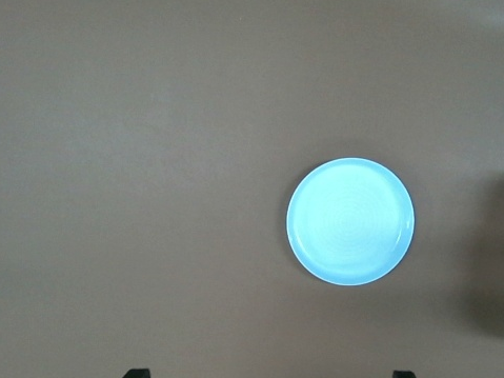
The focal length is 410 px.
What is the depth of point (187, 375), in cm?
62.8
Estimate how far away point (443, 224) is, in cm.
61.4
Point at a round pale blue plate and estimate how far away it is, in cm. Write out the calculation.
Position in the image: (350, 216)
Endpoints: (286, 221), (414, 221)
Size in pixels = 414 - 286 = 128 px
True size ≈ 18.6 cm
Distance from the camera = focal length * true size / size in pixels = 410 * 18.6 / 128 = 59.6 cm
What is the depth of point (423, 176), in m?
0.60
